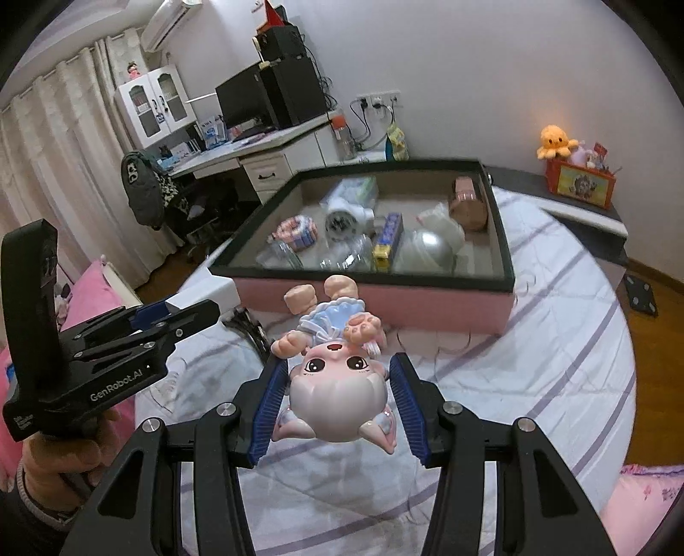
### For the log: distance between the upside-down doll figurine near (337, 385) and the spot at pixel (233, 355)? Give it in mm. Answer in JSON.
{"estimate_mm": 180}

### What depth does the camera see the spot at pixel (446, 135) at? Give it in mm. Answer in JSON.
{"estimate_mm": 1056}

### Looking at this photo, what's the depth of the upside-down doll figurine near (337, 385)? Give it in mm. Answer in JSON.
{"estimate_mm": 88}

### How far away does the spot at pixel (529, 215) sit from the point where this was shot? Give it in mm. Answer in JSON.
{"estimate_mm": 260}

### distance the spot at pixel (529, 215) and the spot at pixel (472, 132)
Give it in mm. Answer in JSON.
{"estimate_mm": 1057}

